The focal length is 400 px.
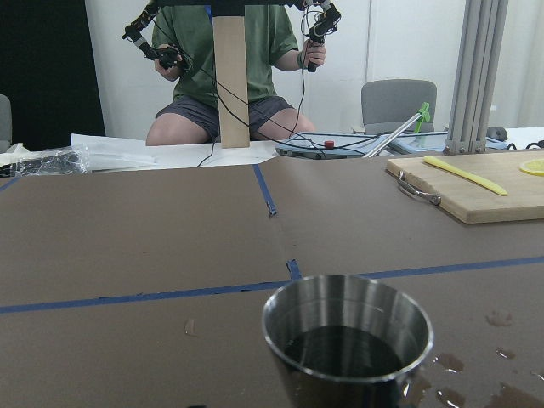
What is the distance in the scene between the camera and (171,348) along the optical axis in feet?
0.89

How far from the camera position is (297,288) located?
134 millimetres

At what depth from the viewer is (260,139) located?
154.5 cm

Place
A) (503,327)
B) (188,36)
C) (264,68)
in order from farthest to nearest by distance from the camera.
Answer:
(264,68)
(188,36)
(503,327)

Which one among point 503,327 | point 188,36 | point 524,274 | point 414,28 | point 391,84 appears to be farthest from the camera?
point 414,28

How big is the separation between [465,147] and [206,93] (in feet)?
3.61

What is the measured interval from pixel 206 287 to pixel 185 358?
8.4 cm

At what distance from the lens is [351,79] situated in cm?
258.7

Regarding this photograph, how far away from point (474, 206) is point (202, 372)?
360 mm

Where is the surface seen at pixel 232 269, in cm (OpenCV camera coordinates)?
(-3.7, 5.9, 37.0)

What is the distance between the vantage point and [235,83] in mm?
1233

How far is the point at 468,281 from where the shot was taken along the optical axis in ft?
1.12

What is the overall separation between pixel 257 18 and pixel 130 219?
1326 millimetres

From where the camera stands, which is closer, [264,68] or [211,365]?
[211,365]

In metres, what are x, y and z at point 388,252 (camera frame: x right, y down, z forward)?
(0.115, 0.046, 0.395)

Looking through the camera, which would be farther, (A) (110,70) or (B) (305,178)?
(A) (110,70)

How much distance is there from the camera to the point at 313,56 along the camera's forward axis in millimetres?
1446

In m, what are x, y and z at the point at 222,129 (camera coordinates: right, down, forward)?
(-0.162, -0.247, 1.275)

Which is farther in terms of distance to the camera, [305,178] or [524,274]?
[305,178]

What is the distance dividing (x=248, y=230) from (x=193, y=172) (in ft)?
0.86

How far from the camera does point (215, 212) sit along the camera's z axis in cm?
50.5

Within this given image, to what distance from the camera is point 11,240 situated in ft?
1.44

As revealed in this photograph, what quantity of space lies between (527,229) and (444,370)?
26.3 cm
